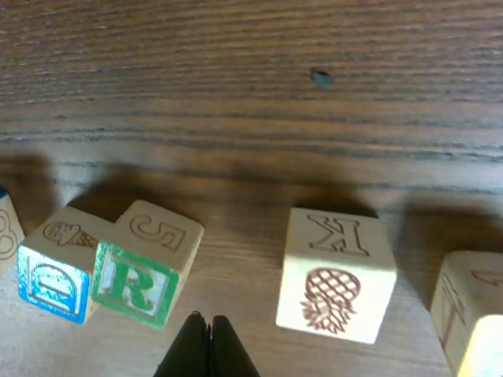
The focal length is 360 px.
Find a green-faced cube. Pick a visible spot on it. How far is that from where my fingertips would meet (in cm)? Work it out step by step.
Where the fingertips would meet: at (205, 333), depth ≈ 9.5 cm
Green-faced cube: at (143, 263), depth ≈ 11.8 cm
Ahead = object depth − fingertip depth = 11.8 − 9.5 = 2.3 cm
Right of the fingertips ≈ -2.0 cm
Down from the fingertips ≈ -1.4 cm
Straight-line distance = √(ahead² + right² + down²) = √(2.3² + (-2.0)² + (-1.4)²) = 3.4 cm
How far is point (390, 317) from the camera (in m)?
0.140
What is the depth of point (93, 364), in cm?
20.5
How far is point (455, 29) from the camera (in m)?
0.095
